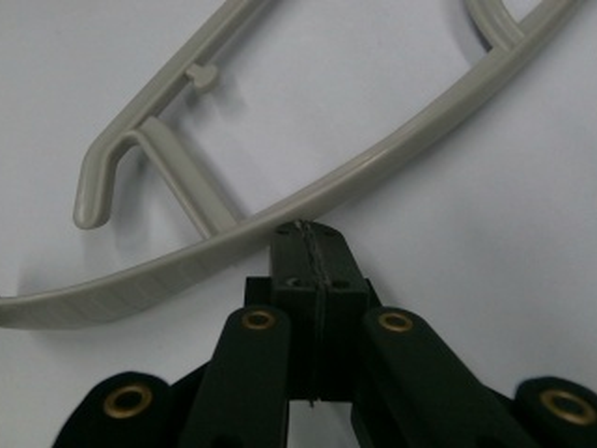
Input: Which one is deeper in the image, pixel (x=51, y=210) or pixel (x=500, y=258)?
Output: pixel (x=51, y=210)
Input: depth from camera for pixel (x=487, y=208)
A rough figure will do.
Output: 12 cm
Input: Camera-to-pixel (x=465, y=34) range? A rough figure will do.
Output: 14 cm
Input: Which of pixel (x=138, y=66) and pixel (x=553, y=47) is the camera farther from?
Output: pixel (x=138, y=66)
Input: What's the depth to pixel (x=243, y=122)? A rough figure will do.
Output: 14 cm
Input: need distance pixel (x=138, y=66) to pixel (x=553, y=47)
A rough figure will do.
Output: 15 cm
